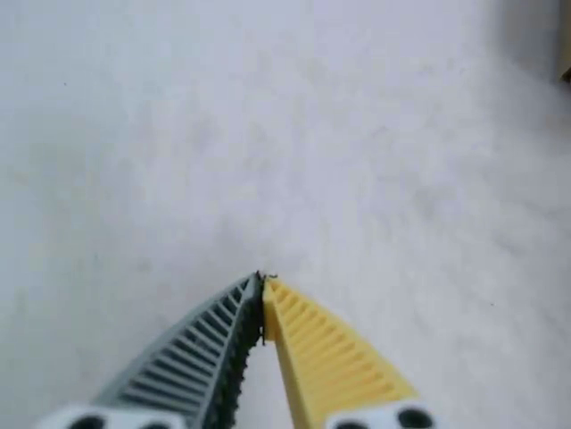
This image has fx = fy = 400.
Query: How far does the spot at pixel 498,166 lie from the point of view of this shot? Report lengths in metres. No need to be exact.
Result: 0.17 m
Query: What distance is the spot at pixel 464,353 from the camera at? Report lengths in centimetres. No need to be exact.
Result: 15 cm
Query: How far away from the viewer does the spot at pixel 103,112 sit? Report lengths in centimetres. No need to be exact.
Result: 20 cm
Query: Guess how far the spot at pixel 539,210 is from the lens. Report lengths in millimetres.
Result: 163 mm
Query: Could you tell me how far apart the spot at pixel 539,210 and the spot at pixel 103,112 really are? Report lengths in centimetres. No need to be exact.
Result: 20 cm
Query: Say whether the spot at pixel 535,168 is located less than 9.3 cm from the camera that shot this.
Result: no
